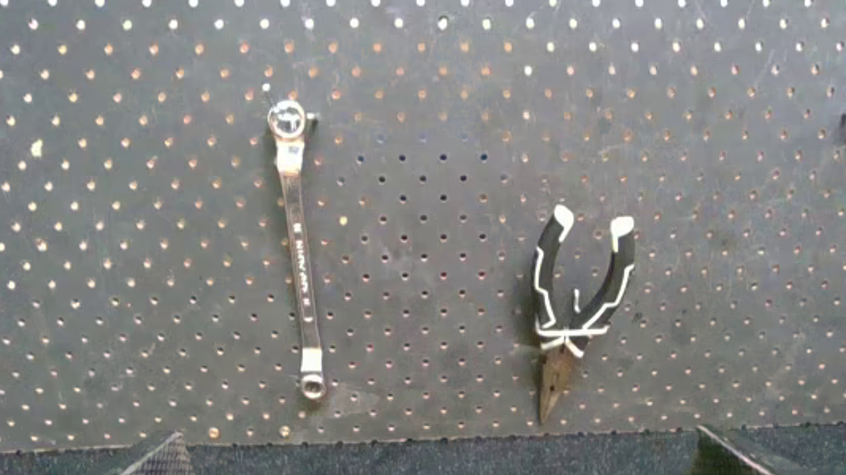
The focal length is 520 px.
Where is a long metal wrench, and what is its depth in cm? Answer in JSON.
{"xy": [290, 122], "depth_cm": 30.6}
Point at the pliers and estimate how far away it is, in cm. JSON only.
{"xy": [566, 341], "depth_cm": 32.5}
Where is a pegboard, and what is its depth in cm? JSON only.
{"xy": [644, 103], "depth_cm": 31.7}
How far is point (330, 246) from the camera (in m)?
0.338
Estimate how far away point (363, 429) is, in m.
0.381
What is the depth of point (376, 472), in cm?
35.9
